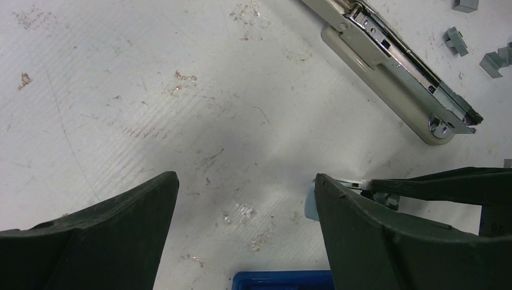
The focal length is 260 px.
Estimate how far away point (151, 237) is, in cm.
11.2
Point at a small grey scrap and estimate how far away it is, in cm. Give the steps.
Location: (456, 42)
Endpoints: (448, 29), (462, 56)
Apparent size = √((462 − 448)² + (56 − 29)²) = 30 px
True size ≈ 2.7 cm
Depth = focal length × true size / apparent size = 260 × 2.7 / 30 = 23.4 cm
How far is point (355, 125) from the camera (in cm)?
21.9
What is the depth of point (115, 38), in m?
0.173
